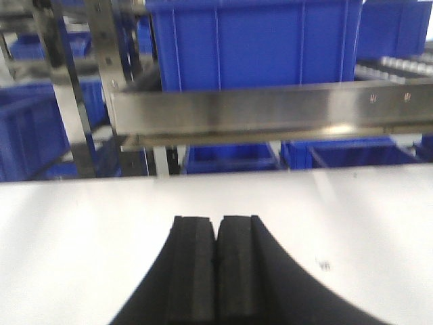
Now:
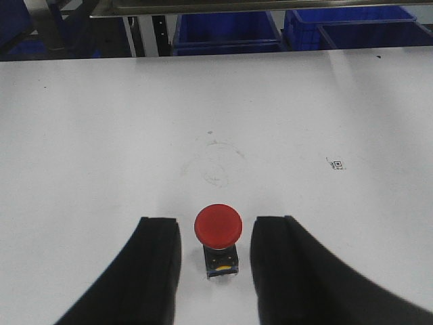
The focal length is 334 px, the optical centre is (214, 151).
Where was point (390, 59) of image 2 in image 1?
[363, 177]
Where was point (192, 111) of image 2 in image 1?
hidden
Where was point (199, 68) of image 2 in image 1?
[205, 184]
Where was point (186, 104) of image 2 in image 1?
[194, 214]
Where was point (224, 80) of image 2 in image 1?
[227, 194]
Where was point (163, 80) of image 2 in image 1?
[175, 194]
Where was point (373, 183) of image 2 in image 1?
[358, 282]
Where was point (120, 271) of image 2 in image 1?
on the gripper
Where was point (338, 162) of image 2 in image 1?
[327, 265]
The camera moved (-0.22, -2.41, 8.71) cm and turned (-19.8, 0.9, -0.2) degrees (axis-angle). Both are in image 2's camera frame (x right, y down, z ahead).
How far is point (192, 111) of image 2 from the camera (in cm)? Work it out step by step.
In image 1: hidden, so can't triangulate
Estimated depth ≈ 45.8 cm
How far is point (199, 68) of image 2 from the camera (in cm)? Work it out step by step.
In image 1: (205, 184)
Lens distortion: small
Without the rotation = (205, 184) rotated by (19.8, -0.9, 0.2) degrees = (199, 67)
Disparity in y = 67 − 68 = -1 px, too small to triangulate
Estimated depth ≈ 52.0 cm
